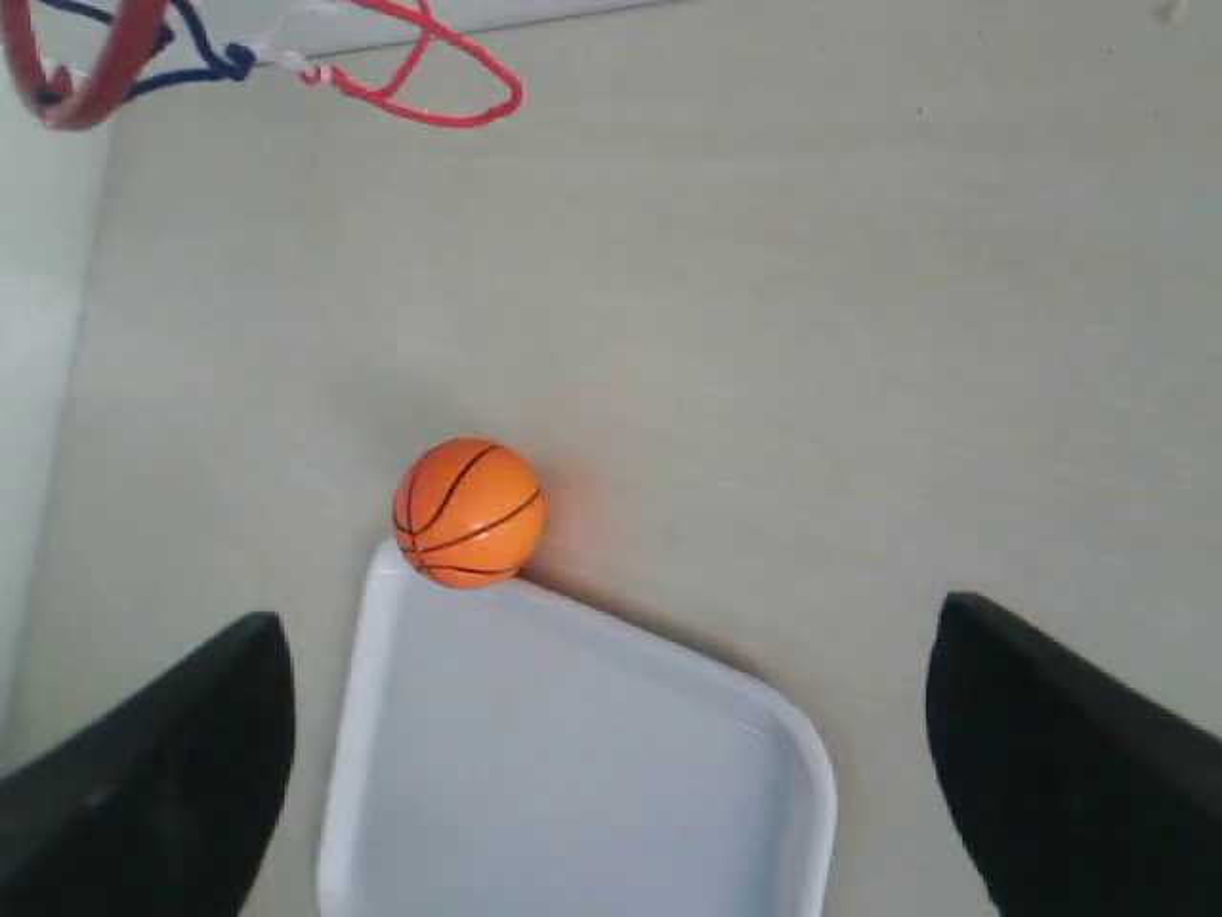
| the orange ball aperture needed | 5.5 centimetres |
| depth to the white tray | 35.0 centimetres |
